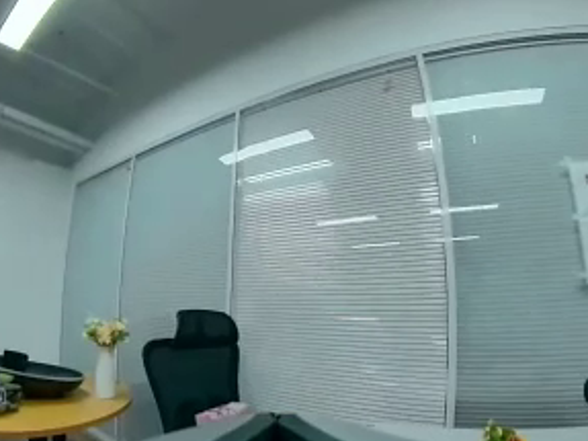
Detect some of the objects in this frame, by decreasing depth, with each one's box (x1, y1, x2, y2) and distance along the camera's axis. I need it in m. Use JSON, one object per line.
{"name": "black office chair", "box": [141, 310, 240, 433], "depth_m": 1.294}
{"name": "colorful flower bouquet", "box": [84, 318, 129, 349], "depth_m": 1.182}
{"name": "white flower vase", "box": [94, 347, 117, 400], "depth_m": 1.176}

